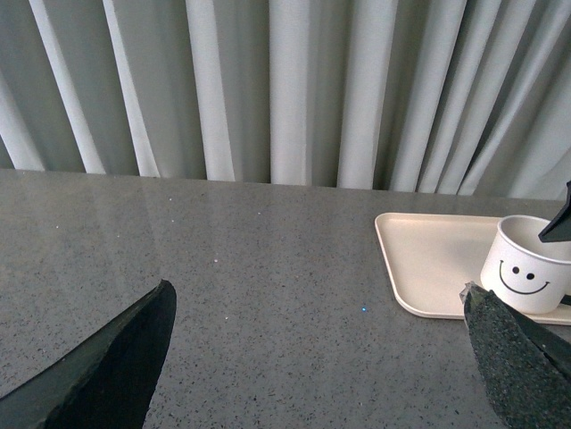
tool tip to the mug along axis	225 millimetres
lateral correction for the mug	254 millimetres right
